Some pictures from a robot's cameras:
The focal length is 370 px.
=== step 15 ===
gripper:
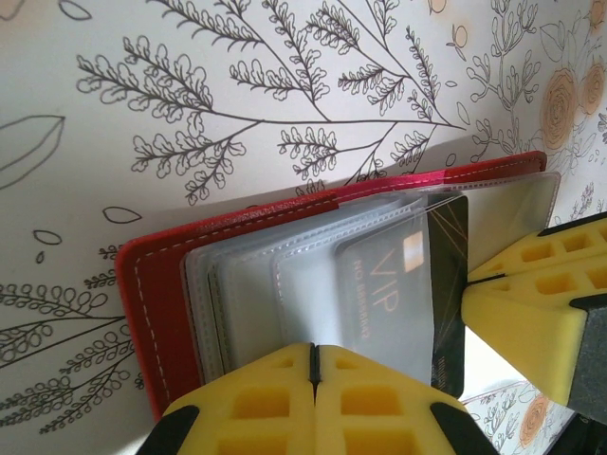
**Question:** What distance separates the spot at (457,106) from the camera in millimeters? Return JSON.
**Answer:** {"result_mm": 132}

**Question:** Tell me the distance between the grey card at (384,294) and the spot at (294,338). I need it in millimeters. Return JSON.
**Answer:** {"result_mm": 30}

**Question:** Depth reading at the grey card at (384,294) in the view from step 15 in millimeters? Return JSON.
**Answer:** {"result_mm": 106}

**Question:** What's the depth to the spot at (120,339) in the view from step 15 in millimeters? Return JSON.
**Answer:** {"result_mm": 79}

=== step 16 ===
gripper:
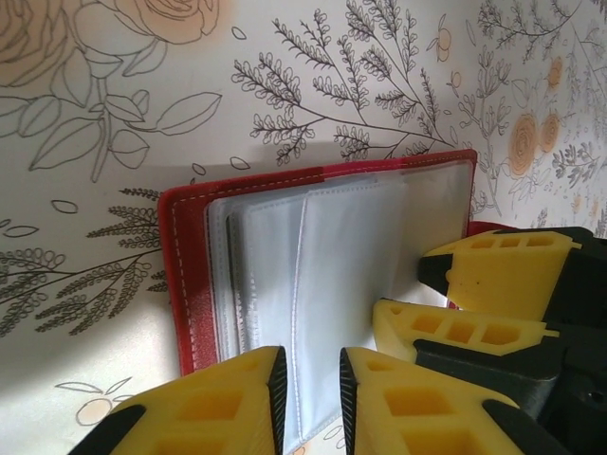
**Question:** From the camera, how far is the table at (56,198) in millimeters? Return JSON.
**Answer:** {"result_mm": 86}

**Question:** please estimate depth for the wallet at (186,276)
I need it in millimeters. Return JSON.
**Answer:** {"result_mm": 105}

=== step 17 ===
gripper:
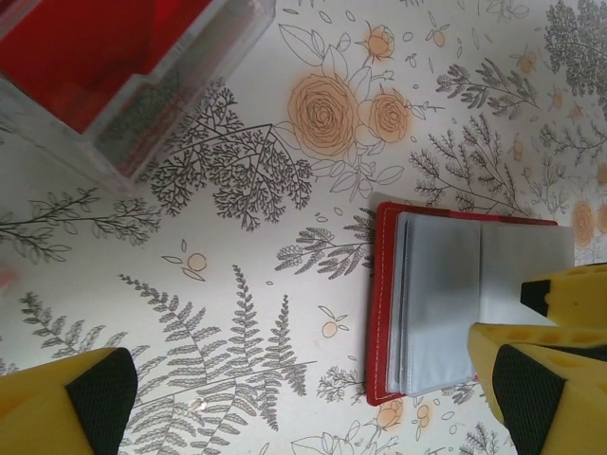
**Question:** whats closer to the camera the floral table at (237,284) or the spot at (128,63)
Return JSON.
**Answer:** {"result": "spot at (128,63)"}

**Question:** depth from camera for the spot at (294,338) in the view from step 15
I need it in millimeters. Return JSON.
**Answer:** {"result_mm": 92}

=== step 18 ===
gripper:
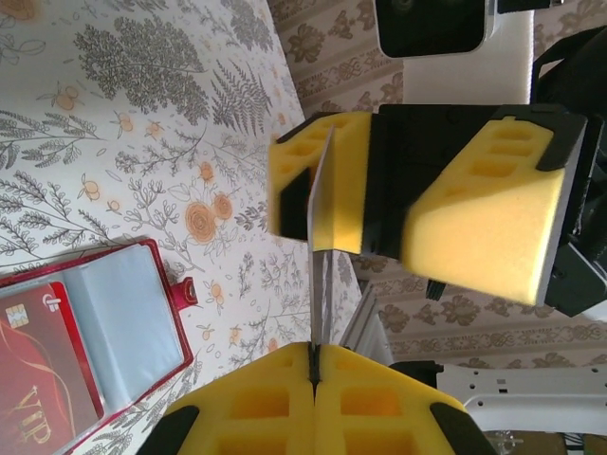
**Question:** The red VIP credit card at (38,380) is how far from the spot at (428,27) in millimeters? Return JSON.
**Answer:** {"result_mm": 249}

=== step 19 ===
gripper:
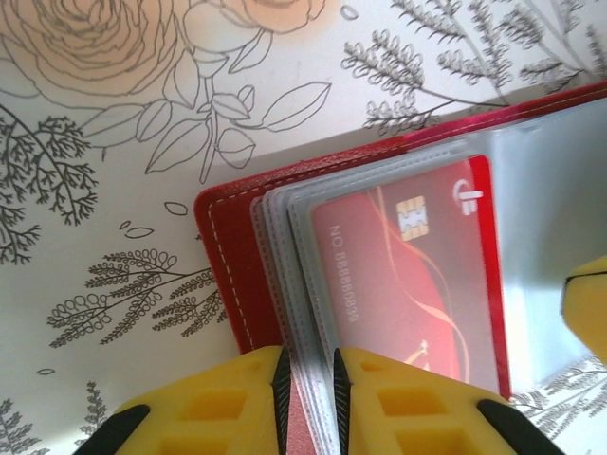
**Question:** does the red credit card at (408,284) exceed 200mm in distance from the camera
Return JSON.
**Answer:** {"result": false}

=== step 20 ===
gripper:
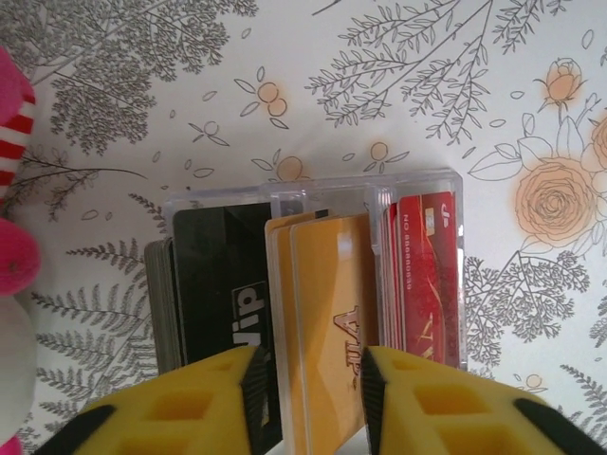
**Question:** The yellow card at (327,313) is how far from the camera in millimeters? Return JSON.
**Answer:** {"result_mm": 130}

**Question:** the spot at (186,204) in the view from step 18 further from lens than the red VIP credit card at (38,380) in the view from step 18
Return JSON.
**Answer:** {"result": true}

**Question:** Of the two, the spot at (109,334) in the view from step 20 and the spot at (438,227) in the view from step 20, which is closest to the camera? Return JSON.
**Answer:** {"result": "spot at (438,227) in the view from step 20"}

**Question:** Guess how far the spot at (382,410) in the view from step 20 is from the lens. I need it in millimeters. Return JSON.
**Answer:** {"result_mm": 76}

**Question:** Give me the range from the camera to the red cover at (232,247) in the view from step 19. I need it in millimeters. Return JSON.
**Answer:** {"result_mm": 92}

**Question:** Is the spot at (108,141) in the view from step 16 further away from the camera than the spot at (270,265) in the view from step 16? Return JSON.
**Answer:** {"result": false}

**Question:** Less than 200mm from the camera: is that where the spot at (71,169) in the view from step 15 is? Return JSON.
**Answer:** {"result": true}

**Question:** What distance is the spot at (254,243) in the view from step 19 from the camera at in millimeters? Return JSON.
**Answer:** {"result_mm": 92}

